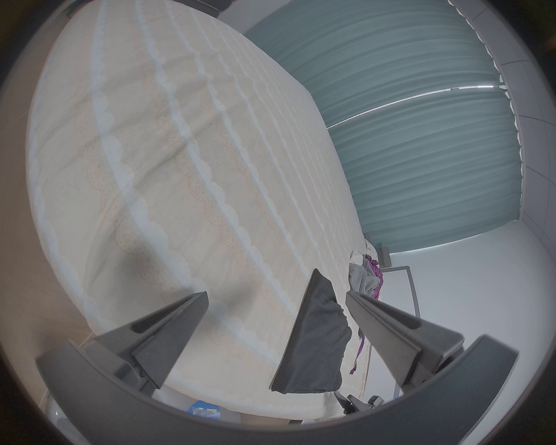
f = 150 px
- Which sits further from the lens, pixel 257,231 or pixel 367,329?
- pixel 257,231
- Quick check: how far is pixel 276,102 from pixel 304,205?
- around 29.4 centimeters
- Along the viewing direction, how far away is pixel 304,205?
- around 32.6 centimeters
